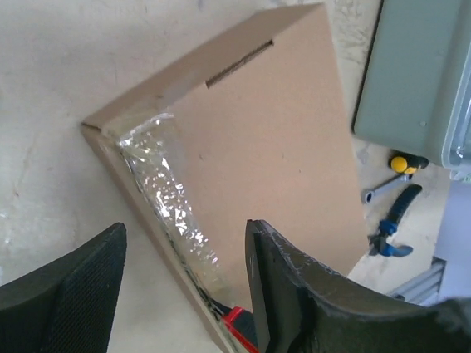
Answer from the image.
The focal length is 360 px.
How far forward is the brown cardboard express box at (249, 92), measured from the fingertips along where the gripper points?
10.5 centimeters
How much reach is still needed along the approach axis to get level with the small wrench?
22.6 centimeters
Lateral offset direction of the small wrench relative to the TCP: left or right?
Right
Tell me the sideways offset of the brown cardboard express box relative to the end effector.
Right: 3.4 centimeters
